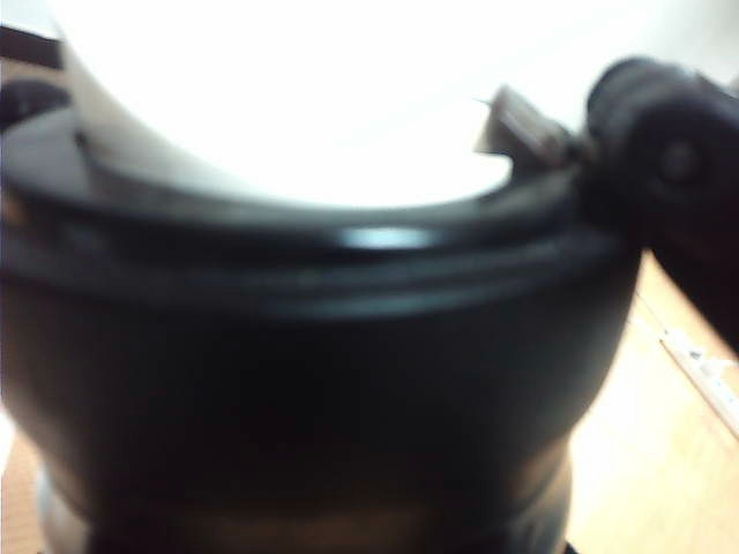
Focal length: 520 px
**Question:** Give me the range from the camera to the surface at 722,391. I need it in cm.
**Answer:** Somewhere near 130.8 cm.

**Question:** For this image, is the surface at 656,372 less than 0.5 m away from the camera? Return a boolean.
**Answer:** False

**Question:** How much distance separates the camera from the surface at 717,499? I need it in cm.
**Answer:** Close to 94.7 cm.

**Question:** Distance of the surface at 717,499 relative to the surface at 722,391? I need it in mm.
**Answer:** 450 mm

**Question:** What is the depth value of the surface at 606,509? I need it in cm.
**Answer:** Somewhere near 69.2 cm.

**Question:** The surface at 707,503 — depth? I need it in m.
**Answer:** 0.906 m.

